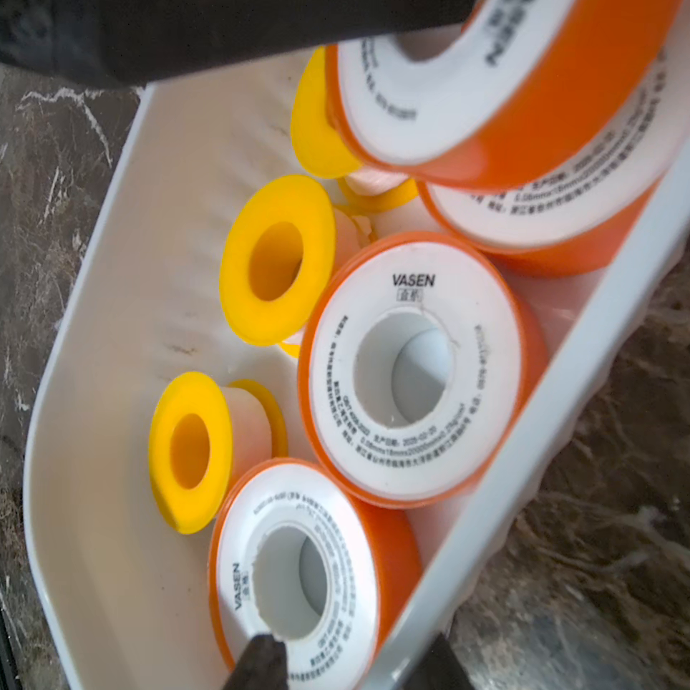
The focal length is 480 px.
Drawing a vertical divider line midway between the yellow spool at x=215, y=426 and the orange-white spool at x=477, y=117, which side of it is the orange-white spool at x=477, y=117 on, left or right?
Answer: right
With x increasing rightward in the image, would sorting the list [the sealing tape spool at x=425, y=352, the yellow spool at x=215, y=426] by ascending x leave it unchanged?
Answer: no
Treated as a south-up map, would the sealing tape spool at x=425, y=352 lie to the north of the orange-white spool at x=477, y=117?
Answer: yes
